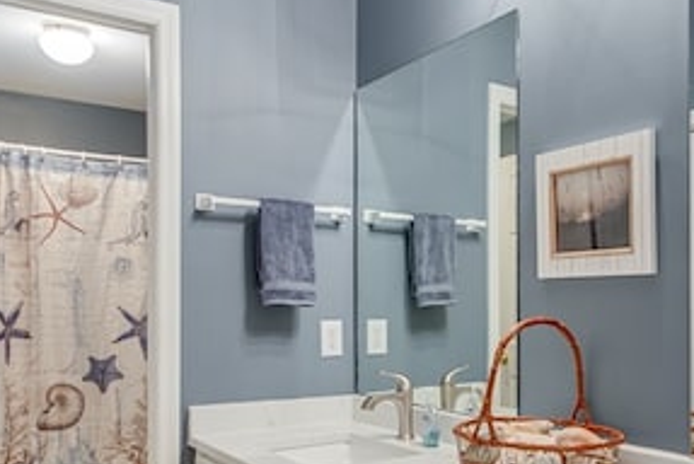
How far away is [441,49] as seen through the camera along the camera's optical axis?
2.16m

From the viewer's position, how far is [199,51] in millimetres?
2385

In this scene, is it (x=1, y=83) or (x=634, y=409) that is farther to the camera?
(x=1, y=83)

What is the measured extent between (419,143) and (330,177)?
39 centimetres

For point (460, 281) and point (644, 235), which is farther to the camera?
point (460, 281)

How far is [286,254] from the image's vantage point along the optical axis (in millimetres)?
2341

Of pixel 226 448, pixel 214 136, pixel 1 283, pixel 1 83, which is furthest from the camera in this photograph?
pixel 1 83

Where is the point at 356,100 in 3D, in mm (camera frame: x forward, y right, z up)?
(2604, 56, 448)

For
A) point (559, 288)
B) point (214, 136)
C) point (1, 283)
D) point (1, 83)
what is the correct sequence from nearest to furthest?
point (559, 288)
point (214, 136)
point (1, 283)
point (1, 83)

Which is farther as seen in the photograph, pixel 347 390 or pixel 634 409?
pixel 347 390

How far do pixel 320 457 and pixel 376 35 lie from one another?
1393 millimetres

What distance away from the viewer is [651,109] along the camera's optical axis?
1409mm

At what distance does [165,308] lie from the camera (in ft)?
7.35

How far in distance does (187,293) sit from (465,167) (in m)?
0.93

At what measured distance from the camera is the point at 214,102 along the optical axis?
2386mm

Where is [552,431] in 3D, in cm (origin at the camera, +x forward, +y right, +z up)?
(138, 42, -41)

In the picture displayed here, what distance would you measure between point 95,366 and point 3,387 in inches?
14.8

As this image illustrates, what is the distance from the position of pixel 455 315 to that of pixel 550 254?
49 cm

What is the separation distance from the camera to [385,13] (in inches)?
96.8

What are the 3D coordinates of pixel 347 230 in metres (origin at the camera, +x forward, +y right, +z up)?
(2.53, 0.02, 0.00)

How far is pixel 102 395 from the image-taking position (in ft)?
11.9

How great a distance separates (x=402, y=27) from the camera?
236 cm

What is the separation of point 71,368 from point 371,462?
7.34ft
